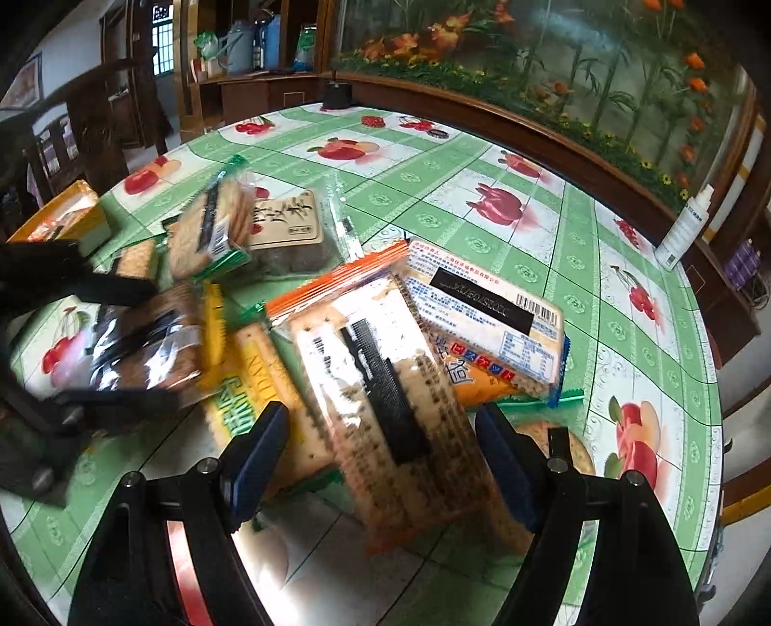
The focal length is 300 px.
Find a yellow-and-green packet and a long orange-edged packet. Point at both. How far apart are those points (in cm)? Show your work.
Yellow-and-green packet: pixel (251, 385), depth ≈ 12.4 cm
Long orange-edged packet: pixel (386, 385), depth ≈ 11.0 cm
Gap across the image ≈ 6.1 cm
Depth gap = 12.4 - 11.0 = 1.4 cm
Distance = √(gap across the image² + depth gap²) = √(6.1² + 1.4²) = 6.3 cm
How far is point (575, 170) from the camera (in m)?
0.795
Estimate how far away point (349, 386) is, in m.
0.112
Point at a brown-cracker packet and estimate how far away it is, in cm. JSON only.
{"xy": [145, 347], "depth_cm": 10.6}
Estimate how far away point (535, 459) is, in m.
0.074
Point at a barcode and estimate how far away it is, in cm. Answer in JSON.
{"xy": [538, 308], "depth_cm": 14.9}
